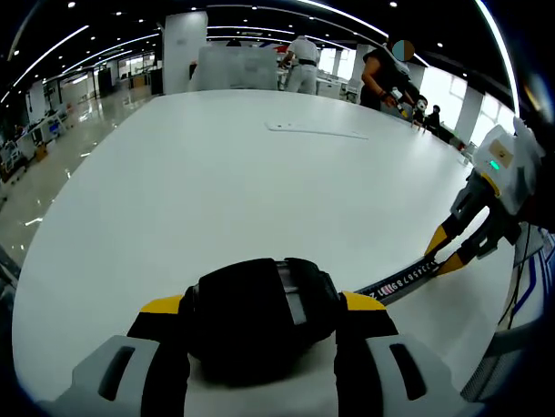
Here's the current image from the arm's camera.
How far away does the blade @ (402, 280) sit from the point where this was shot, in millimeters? The depth is 163 millimetres.
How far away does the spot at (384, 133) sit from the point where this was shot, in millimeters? The depth is 637 millimetres.
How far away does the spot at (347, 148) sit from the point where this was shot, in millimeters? The depth is 415 millimetres.
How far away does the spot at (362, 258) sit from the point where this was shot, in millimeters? The depth is 194 millimetres.
